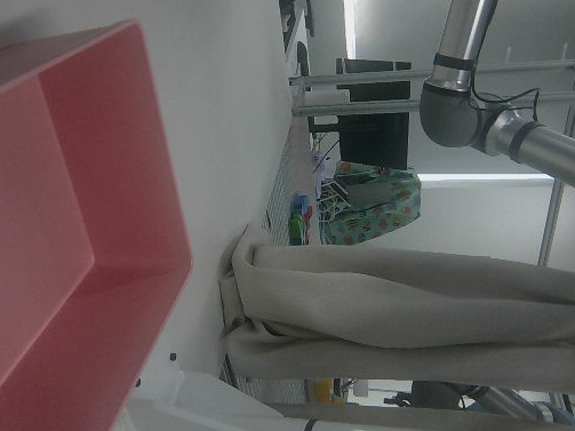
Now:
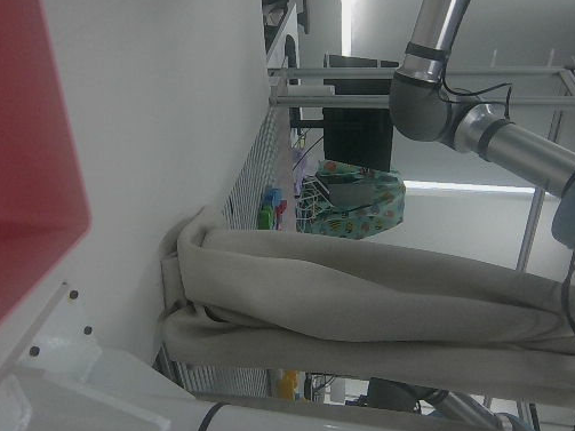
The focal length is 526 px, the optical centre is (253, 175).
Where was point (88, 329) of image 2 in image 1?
[173, 356]
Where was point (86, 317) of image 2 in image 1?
[170, 344]
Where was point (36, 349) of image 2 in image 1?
[139, 380]
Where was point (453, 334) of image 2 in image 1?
[505, 335]
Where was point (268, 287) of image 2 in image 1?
[327, 302]
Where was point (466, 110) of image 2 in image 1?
[496, 115]
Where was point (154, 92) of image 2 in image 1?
[204, 122]
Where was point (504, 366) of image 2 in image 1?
[556, 363]
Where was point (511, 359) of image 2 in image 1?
[562, 356]
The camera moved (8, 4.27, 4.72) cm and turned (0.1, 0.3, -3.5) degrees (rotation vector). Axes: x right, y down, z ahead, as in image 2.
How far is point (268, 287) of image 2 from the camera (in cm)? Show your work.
Same point in image 1: (327, 302)
Lens distortion: small
Without the rotation = (327, 302) rotated by (-0.1, -0.3, 3.5) degrees = (316, 307)
Parallax in x = 316 − 268 = 48 px
Pixels from centre = 316 − 253 = 63 px
Depth = (focal length × move right − pixels from centre × move ahead) ÷ parallax = (526 × 8 − 63 × 4.72) ÷ 48 = (4208 − 297.36) ÷ 48 = 3910.64 ÷ 48 = 81.5 cm
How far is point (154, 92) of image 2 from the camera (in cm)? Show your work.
Same point in image 1: (204, 122)
Lens distortion: small
Without the rotation = (204, 122) rotated by (-0.1, -0.3, 3.5) degrees = (205, 120)
Parallax in x = 205 − 154 = 51 px
Pixels from centre = 205 − 253 = -48 px
Depth = (focal length × move right − pixels from centre × move ahead) ÷ parallax = (526 × 8 − (-48) × 4.72) ÷ 51 = (4208 − (-226.56)) ÷ 51 = 4434.56 ÷ 51 = 87.0 cm
